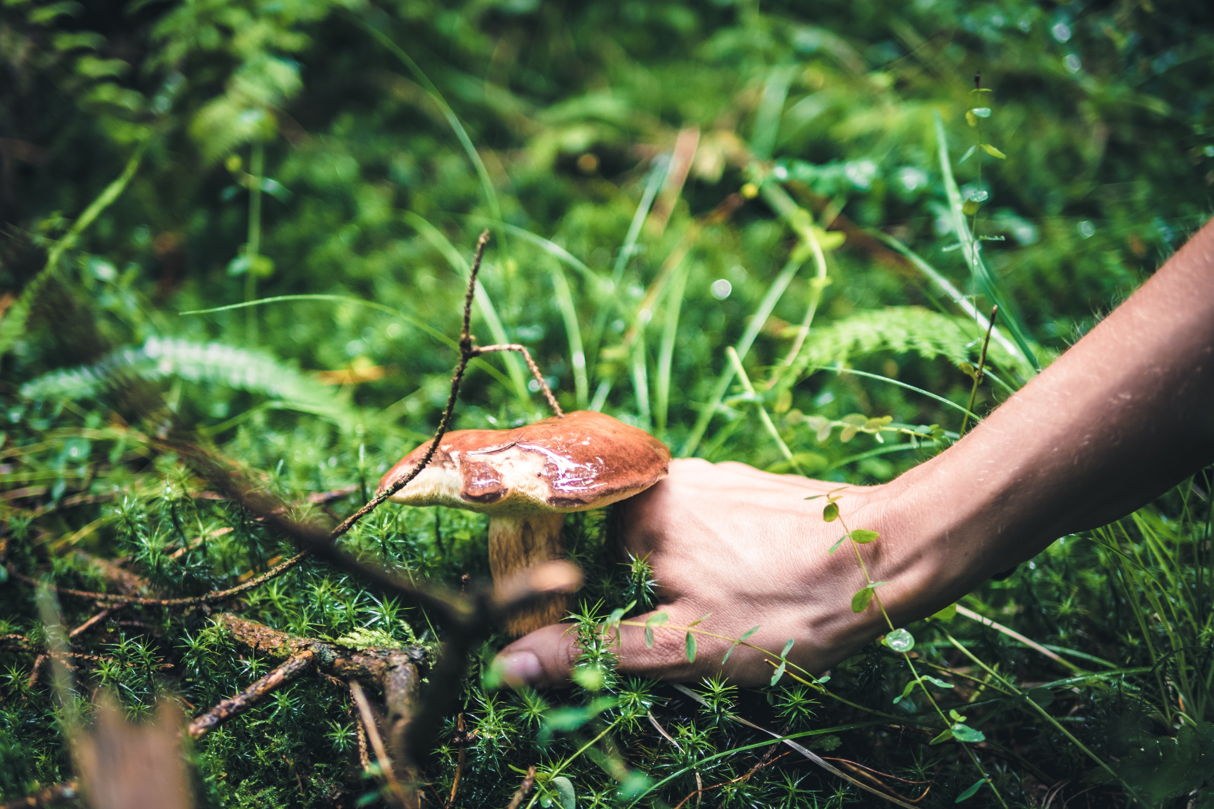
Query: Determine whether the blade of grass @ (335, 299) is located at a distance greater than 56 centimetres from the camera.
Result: No.
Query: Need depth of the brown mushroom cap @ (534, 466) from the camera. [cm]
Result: Around 22.4 centimetres.
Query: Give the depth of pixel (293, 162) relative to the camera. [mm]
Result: Around 537 millimetres.
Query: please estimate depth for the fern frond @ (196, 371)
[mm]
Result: Around 378 millimetres.
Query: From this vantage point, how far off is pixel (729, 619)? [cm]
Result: Around 24.6 centimetres.
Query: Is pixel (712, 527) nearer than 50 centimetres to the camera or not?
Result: Yes.
